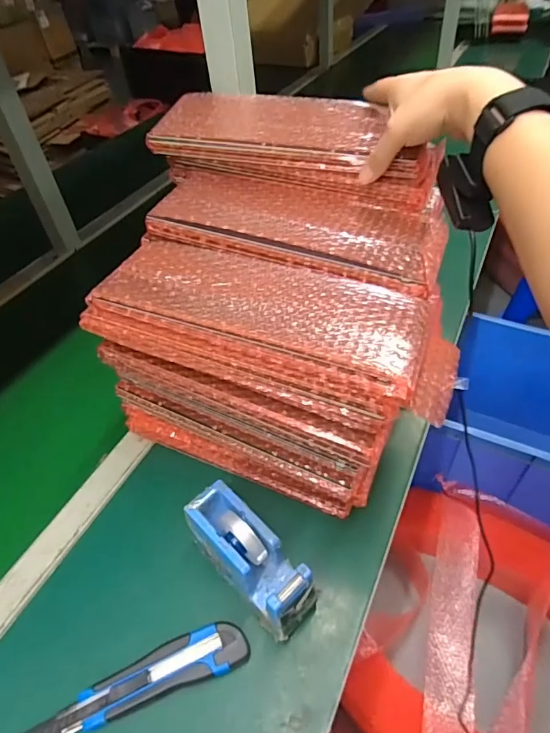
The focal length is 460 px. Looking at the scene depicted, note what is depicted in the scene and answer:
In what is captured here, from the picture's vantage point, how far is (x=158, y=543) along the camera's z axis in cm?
48.9

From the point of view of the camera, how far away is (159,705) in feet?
1.281

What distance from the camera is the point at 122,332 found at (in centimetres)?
41.5

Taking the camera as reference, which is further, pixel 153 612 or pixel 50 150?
pixel 50 150

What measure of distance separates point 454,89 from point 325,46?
1.662m

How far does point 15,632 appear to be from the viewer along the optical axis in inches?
17.34

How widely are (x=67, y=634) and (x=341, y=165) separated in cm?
53.1

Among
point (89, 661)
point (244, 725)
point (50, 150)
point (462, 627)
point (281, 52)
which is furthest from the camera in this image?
point (50, 150)

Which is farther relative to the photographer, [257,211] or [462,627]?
[462,627]

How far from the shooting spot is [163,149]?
49.6cm

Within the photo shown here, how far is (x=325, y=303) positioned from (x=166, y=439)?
10.55 inches

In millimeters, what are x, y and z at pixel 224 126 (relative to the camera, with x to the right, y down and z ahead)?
(-54, -256, 492)

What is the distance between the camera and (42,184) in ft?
2.749

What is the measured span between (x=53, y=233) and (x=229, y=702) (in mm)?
841

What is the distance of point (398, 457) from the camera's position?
0.522 meters

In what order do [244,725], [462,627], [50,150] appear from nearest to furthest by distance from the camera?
[244,725]
[462,627]
[50,150]

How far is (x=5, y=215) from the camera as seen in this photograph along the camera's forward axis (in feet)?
3.602

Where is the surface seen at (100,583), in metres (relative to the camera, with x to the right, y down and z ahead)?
(-0.178, 0.222, 0.472)

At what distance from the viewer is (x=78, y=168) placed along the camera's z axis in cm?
114.0

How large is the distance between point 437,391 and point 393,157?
224 mm

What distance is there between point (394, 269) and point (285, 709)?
384mm

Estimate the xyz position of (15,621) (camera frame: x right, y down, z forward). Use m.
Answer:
(-0.251, 0.246, 0.445)
